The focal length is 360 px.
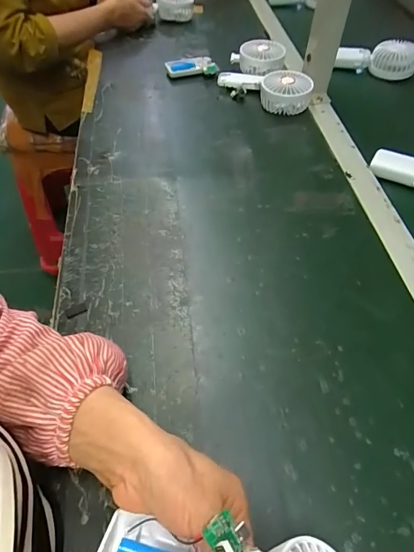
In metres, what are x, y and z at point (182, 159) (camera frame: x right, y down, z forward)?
(-0.038, -0.179, 0.562)

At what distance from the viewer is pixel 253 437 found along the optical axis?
321 mm

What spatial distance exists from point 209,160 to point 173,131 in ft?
0.34

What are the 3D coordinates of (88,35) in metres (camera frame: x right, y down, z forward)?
(-0.260, -0.529, 0.801)

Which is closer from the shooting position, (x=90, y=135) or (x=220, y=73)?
(x=90, y=135)

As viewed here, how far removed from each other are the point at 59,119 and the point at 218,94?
46.9 centimetres

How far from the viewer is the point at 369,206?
1.659 ft

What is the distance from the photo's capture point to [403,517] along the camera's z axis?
0.942 feet

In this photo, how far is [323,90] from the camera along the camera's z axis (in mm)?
648

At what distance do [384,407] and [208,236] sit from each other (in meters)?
0.27

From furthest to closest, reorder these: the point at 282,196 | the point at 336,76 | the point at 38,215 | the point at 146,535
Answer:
the point at 38,215, the point at 336,76, the point at 282,196, the point at 146,535

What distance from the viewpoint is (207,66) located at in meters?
0.72

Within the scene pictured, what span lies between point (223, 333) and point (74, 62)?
0.79m

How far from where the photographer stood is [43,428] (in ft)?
0.85

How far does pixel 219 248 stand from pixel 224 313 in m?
0.09

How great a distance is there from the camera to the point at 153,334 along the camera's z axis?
1.254 ft

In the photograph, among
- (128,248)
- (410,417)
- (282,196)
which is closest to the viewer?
(410,417)

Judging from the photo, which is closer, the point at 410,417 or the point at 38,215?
the point at 410,417

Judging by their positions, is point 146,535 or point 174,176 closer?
point 146,535

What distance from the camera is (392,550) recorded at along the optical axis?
27.5cm

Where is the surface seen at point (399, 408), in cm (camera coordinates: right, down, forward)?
(17.7, 12.2, 33.6)

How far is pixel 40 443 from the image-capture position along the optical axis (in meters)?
0.26

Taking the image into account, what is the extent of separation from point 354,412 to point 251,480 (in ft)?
0.37
